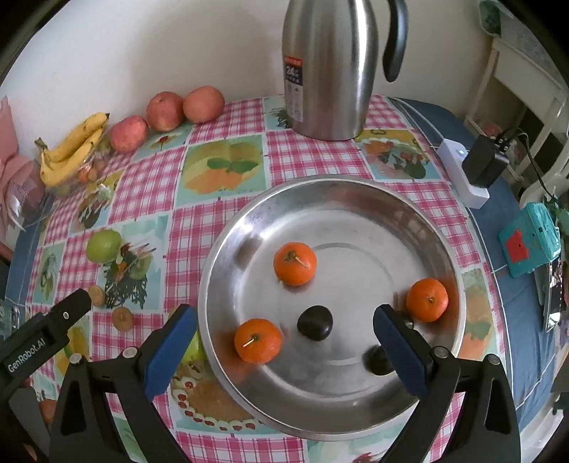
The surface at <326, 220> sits 21.9 cm from the camera.
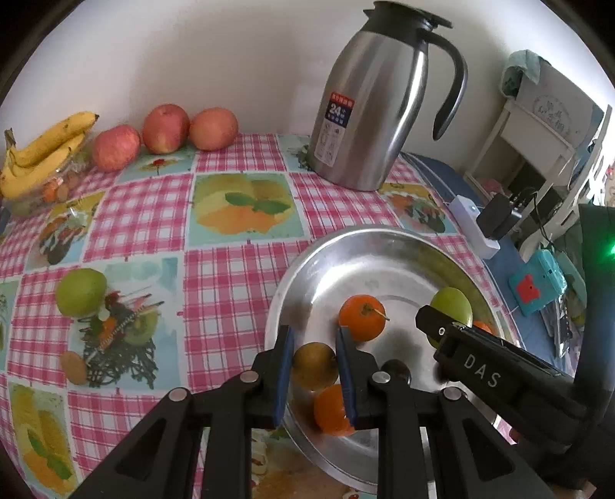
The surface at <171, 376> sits 13.3 cm from the camera.
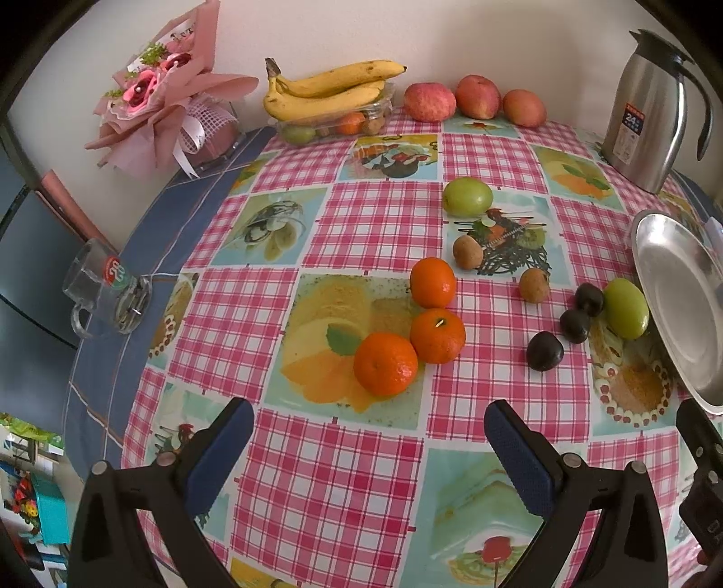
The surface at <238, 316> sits 23.4 cm from the camera.
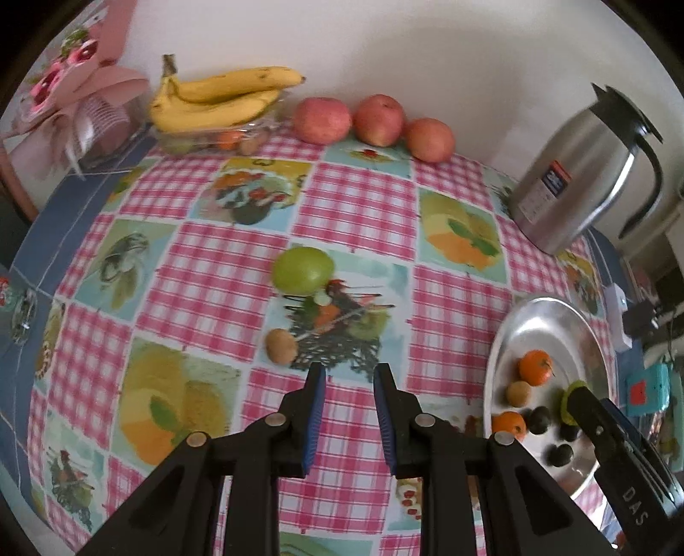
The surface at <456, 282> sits 24.9 cm from the camera.
